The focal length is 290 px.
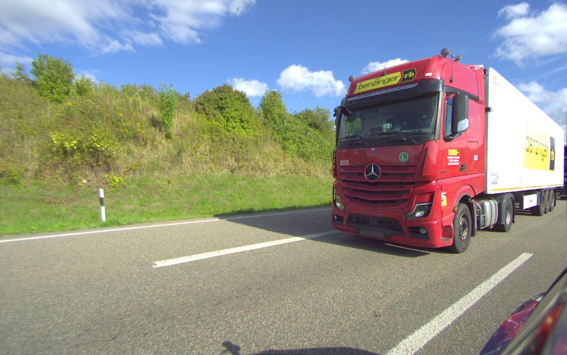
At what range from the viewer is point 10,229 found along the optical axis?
750 cm

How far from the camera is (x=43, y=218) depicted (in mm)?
9924

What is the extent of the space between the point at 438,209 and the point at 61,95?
19.2m

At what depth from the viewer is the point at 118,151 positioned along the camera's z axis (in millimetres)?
13791

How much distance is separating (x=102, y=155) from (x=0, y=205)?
4.13m

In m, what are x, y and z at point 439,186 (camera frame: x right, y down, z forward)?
(2.83, 0.21, 5.18)

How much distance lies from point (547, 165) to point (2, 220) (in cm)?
1941

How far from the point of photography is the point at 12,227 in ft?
25.5

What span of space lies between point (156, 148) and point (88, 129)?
3.36 m

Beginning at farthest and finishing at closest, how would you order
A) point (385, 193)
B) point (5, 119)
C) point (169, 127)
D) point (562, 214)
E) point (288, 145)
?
point (288, 145)
point (169, 127)
point (5, 119)
point (562, 214)
point (385, 193)

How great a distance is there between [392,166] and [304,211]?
6653mm

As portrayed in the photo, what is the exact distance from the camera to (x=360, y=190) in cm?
629

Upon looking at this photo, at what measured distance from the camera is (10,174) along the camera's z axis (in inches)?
424

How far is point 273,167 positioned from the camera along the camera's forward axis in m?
20.0

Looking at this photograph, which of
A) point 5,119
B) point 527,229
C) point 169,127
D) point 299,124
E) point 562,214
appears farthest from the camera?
point 299,124

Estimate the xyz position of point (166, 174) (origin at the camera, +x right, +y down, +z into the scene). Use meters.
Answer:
(-5.87, 0.00, 15.27)

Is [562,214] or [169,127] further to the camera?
[169,127]

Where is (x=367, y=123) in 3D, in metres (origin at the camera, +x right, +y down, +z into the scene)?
(2.32, -1.28, 7.74)

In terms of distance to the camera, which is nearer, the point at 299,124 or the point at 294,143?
the point at 294,143

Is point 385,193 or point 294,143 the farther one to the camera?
point 294,143

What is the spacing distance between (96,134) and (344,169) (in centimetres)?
1132

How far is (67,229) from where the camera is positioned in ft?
26.1

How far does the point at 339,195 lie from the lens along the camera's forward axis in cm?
678
